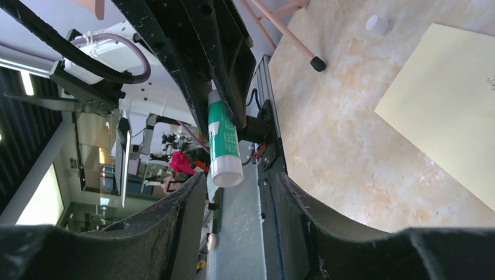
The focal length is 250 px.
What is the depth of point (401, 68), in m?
0.294
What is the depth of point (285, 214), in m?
0.105
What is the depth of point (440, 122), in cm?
23.8
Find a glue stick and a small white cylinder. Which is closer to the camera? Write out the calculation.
Glue stick: at (226, 167), depth ≈ 14.7 cm
Small white cylinder: at (377, 24), depth ≈ 32.7 cm
Comparison: 14.7 < 32.7
Answer: glue stick
